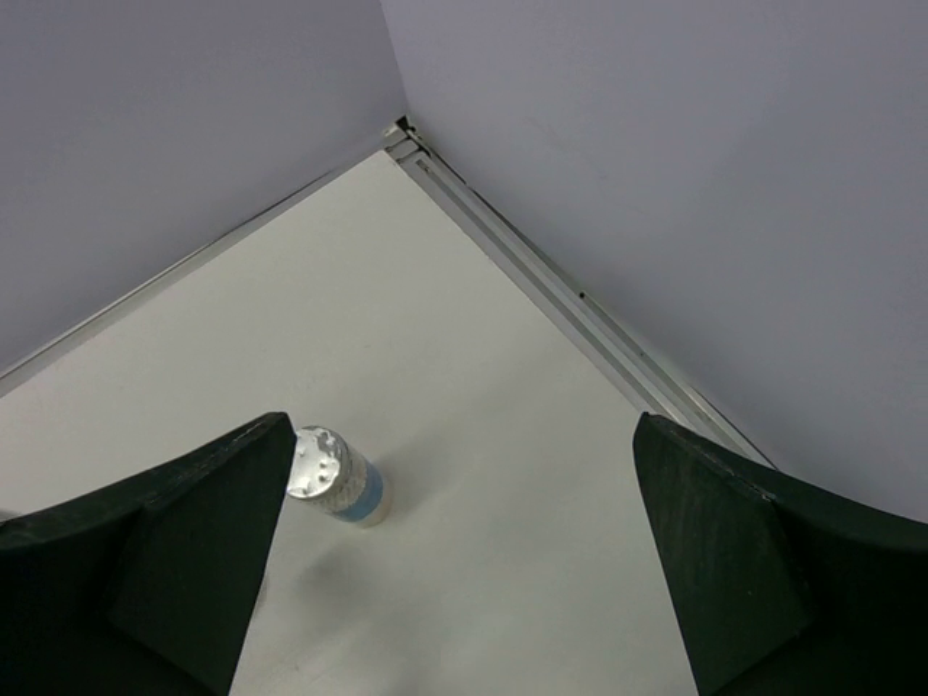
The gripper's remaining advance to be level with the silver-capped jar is 125mm.
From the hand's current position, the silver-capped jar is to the left.
